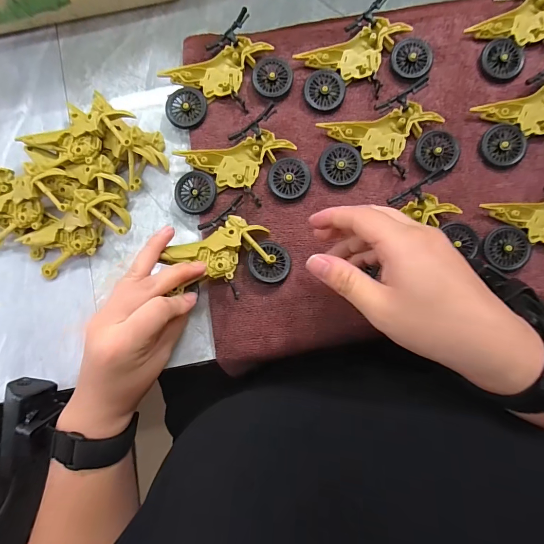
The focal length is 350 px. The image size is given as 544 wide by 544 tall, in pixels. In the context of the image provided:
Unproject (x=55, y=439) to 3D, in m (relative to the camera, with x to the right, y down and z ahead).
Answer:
(-0.163, 0.126, 0.258)

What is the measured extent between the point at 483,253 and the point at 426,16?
0.23 meters

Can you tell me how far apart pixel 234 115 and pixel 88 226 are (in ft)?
0.55

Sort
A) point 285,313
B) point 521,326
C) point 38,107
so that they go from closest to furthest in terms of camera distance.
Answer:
point 521,326, point 285,313, point 38,107

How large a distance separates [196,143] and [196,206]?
2.46 inches

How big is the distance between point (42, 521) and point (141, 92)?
0.38 metres

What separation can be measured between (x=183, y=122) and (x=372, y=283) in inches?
9.19

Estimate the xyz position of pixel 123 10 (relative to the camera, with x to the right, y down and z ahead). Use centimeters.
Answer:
(-15.1, -26.4, 35.4)

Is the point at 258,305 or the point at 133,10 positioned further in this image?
the point at 133,10

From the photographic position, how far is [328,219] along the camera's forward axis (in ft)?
0.81

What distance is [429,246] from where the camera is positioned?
199 mm

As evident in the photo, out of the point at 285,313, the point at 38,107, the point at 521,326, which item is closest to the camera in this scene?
the point at 521,326

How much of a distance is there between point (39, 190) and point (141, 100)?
0.423ft

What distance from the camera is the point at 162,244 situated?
0.27 metres

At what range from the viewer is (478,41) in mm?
339

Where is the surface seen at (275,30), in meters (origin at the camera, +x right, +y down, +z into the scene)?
(0.002, -0.233, 0.345)

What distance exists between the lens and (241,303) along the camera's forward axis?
31.0 centimetres

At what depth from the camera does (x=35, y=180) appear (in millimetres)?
291

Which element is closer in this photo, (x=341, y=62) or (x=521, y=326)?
(x=521, y=326)

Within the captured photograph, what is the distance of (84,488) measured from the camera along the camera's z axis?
0.26 metres

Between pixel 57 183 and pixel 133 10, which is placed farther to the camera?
pixel 133 10

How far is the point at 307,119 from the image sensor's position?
33.3cm

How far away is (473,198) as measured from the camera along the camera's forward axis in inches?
12.63
